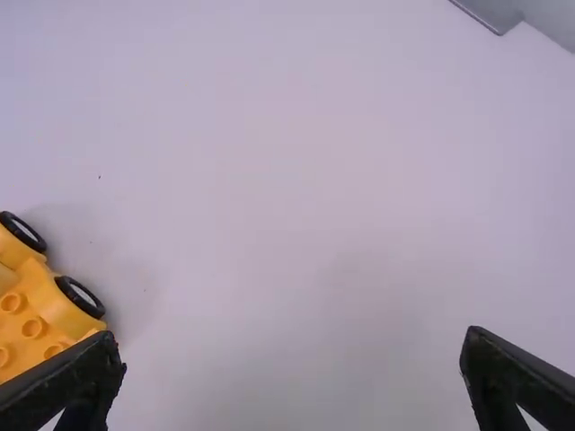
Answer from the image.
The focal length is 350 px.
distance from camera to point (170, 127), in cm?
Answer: 22.1
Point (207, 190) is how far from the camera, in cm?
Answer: 20.6
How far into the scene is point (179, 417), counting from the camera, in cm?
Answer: 16.2
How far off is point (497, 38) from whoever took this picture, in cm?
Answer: 26.9
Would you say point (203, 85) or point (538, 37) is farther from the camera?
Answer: point (538, 37)
